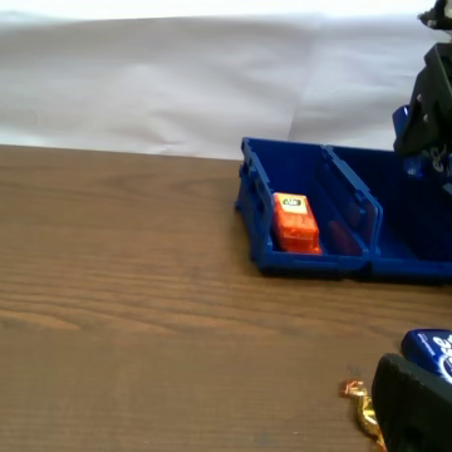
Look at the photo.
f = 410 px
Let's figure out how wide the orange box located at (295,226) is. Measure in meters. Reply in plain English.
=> A gripper closing on the orange box located at (295,226) needs an opening of about 0.040 m.
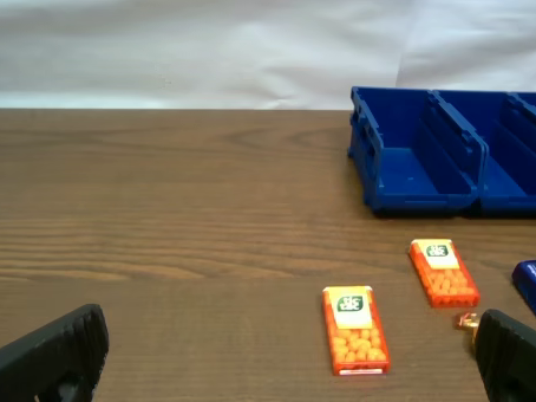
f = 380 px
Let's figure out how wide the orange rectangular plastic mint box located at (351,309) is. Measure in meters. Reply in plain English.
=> A gripper closing on the orange rectangular plastic mint box located at (351,309) needs an opening of about 0.038 m.
